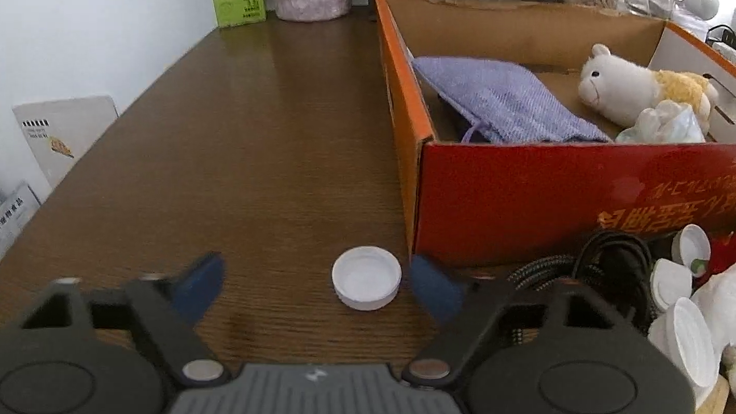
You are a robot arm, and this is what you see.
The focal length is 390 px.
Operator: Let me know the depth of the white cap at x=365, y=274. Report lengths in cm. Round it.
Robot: 16
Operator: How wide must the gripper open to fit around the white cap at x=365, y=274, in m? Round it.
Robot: 0.03
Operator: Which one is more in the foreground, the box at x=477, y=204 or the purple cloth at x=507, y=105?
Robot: box
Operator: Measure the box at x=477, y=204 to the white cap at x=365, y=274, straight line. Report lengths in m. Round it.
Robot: 0.06
